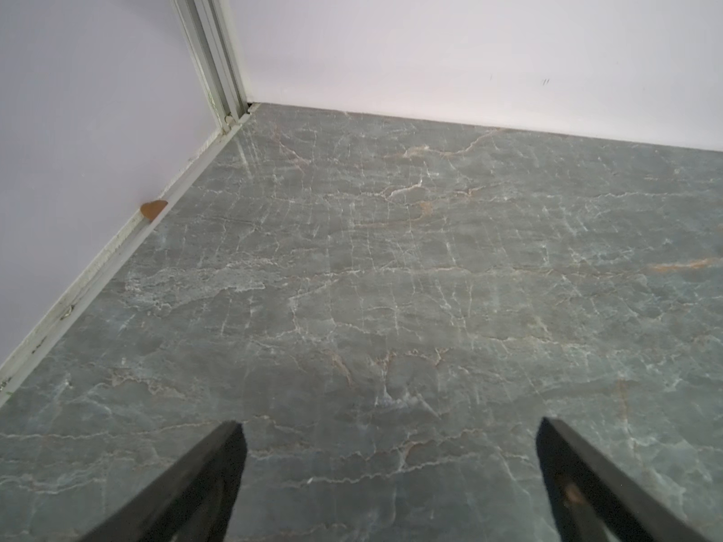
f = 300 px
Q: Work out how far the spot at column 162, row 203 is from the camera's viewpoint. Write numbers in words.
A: Thirteen inches.
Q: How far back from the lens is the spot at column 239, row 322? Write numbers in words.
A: Eight inches.
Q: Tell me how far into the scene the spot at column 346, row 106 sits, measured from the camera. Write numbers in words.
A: Fifteen inches.
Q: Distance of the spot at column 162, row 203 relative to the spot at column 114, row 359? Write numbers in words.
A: Eight inches.
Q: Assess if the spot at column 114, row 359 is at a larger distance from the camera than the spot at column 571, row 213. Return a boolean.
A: False
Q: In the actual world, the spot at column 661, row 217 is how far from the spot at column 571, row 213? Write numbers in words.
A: Three inches.
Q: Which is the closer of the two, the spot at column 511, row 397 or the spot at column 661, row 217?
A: The spot at column 511, row 397.
